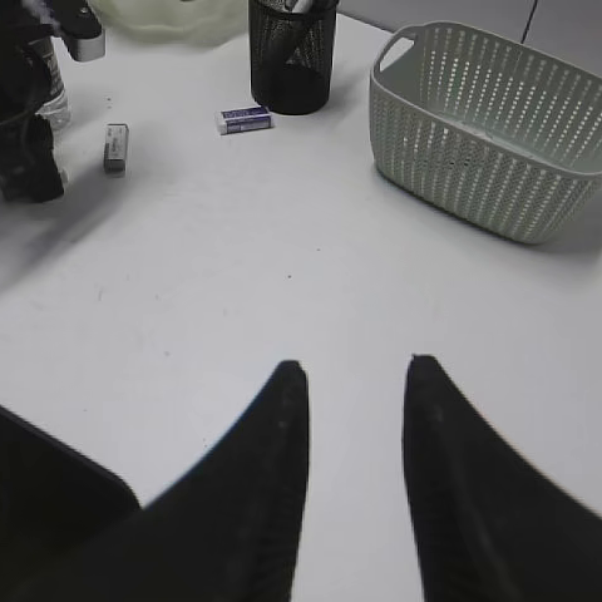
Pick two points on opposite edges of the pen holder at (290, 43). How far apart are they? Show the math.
Physical span ≈ 7.2 cm
Edge pixels: (251, 57), (331, 57)
Apparent span = 331 - 251 = 80 px
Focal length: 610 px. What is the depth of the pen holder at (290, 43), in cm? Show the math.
Distance = focal length × physical span / apparent span = 610 × 7.2 / 80 = 54.9 cm
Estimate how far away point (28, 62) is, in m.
0.386
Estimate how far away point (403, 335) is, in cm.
43.2
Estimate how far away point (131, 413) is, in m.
0.374
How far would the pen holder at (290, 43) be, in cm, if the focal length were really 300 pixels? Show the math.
Distance = focal length × physical span / apparent span = 300 × 7.2 / 80 = 27.0 cm
